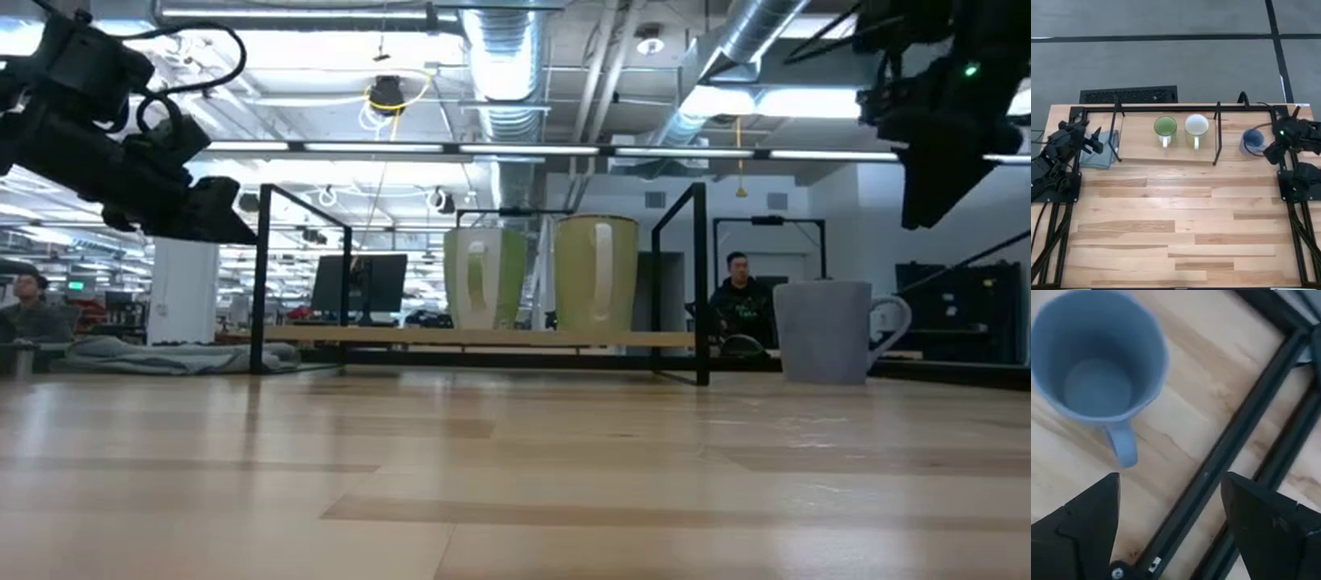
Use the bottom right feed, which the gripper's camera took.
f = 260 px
The sideways correction needed to align the end effector with the blue-grey mug located at (1096,359) is 6cm left.
The gap between the jaw tips and the black rail located at (1232,439) is about 17cm.
The blue-grey mug located at (1096,359) sits 25cm from the camera.
